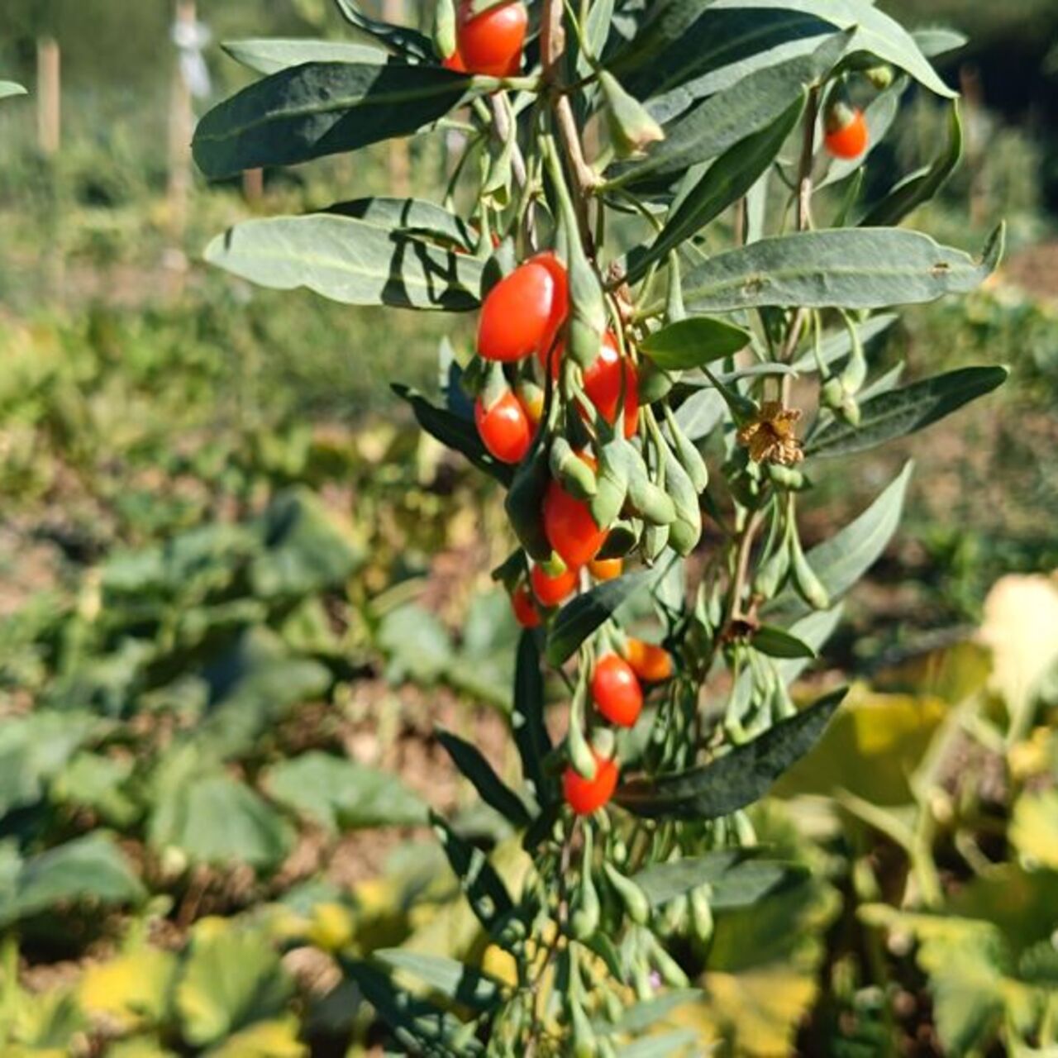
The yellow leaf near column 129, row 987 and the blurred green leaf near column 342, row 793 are 0.42m apart.
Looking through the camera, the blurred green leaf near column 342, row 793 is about 2.09m away.
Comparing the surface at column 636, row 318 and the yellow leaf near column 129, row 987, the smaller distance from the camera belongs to the surface at column 636, row 318.
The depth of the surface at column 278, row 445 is 3.01m.
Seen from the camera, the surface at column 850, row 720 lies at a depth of 1.75m.
